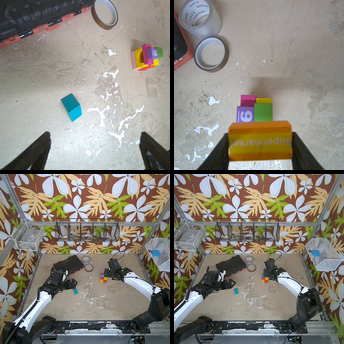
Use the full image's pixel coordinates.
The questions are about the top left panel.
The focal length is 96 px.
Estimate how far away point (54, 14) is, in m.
0.190
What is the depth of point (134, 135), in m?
0.322
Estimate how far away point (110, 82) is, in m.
0.295
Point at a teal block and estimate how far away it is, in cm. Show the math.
Location: (72, 107)
Edge pixels: (67, 95), (78, 117)
Apparent span = sqrt((78 - 67)**2 + (117 - 95)**2) = 25 px
Real span ~ 5.7 cm
Distance from the camera = focal length * real span / apparent span = 96 * 5.7 / 25 = 21.9 cm
